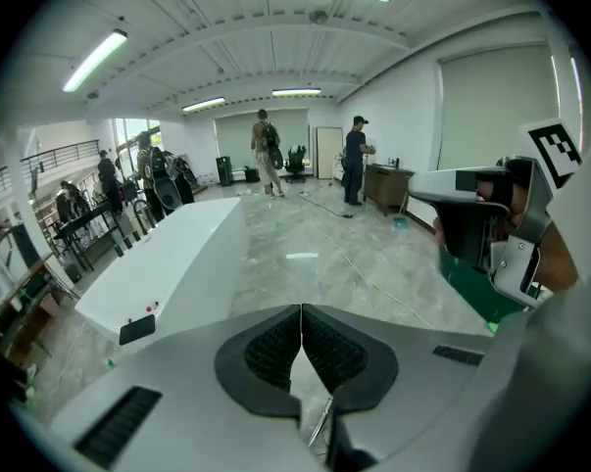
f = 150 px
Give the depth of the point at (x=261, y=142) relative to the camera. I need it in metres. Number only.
2.60
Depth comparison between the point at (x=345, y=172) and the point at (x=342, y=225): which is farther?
point at (x=345, y=172)
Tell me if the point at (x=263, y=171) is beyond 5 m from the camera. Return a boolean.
False
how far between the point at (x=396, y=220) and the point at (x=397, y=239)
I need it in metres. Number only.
0.53
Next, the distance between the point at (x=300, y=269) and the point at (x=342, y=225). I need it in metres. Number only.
1.03
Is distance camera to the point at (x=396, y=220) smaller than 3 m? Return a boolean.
True
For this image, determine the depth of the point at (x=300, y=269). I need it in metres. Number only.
1.37
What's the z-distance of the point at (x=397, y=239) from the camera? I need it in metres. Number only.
1.67
